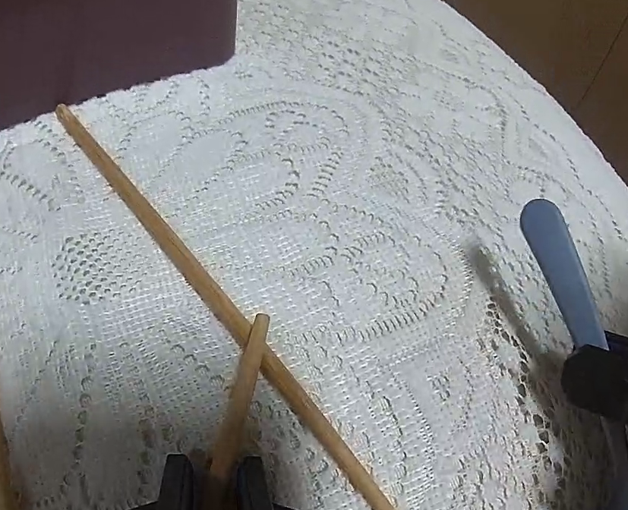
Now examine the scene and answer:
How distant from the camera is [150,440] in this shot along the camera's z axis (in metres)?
0.113

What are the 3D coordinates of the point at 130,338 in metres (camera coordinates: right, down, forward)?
(-0.054, 0.024, 0.128)

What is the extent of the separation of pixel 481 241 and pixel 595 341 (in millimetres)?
62

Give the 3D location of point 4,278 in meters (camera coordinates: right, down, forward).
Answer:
(-0.102, 0.004, 0.132)

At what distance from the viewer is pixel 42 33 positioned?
0.484ft

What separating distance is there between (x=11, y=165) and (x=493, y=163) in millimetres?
204

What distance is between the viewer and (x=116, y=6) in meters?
0.157

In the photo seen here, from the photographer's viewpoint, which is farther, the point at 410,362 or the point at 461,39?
the point at 461,39

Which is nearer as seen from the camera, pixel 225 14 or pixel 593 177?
pixel 225 14

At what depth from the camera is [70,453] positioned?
0.350ft

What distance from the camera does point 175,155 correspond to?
0.559 feet

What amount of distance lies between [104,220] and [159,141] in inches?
1.67

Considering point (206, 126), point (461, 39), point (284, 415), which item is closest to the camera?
point (284, 415)

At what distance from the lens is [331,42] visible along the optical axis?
231mm

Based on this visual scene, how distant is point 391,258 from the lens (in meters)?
0.159

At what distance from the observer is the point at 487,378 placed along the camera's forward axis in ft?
0.463

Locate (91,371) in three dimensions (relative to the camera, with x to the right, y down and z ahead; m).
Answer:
(-0.064, 0.033, 0.120)

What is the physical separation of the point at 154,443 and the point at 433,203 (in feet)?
0.428

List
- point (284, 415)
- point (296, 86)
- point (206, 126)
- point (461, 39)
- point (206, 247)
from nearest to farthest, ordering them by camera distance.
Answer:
point (284, 415) → point (206, 247) → point (206, 126) → point (296, 86) → point (461, 39)

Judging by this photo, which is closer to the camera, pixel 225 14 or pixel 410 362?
pixel 410 362

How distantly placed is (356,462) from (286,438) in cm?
2.1

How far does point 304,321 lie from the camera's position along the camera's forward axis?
141mm

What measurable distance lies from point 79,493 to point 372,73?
0.711 feet
